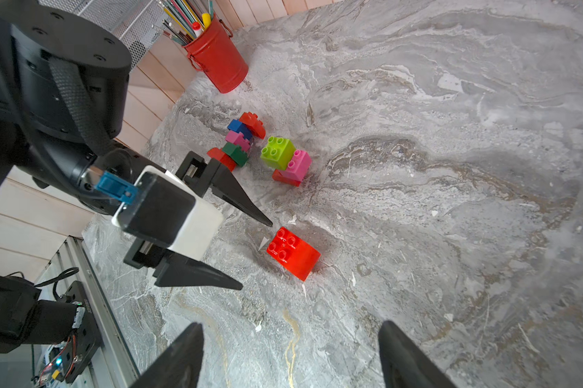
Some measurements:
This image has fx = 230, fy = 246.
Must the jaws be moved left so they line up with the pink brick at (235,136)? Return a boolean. True
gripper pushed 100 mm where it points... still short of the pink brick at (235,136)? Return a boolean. True
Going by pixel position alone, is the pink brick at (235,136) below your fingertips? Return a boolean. False
